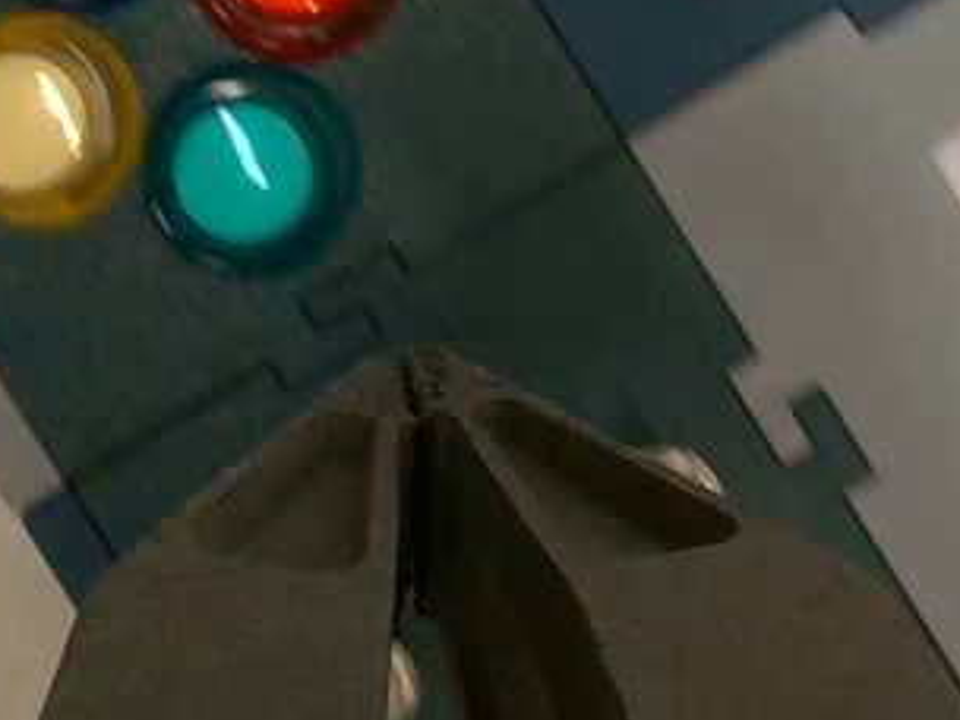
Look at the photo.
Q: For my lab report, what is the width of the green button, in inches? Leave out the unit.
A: 0.8
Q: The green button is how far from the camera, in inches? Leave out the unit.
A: 7.7
